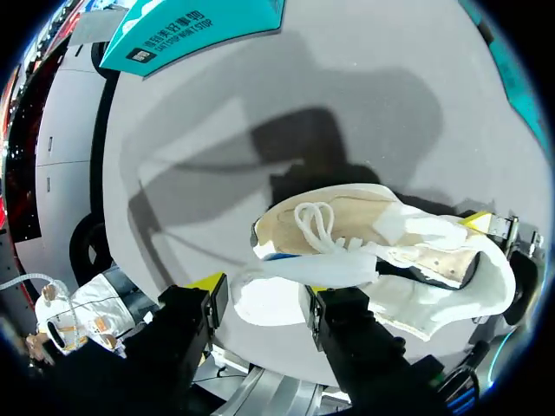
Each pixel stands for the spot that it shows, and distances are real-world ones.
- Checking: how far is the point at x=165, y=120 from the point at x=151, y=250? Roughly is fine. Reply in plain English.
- Close to 29 cm.
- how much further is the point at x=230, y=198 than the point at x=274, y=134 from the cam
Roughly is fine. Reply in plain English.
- That's about 4 cm.
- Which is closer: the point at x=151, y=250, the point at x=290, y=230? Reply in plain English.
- Pretty sure it's the point at x=290, y=230.
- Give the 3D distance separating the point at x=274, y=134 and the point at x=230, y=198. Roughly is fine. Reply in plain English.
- About 10 cm.
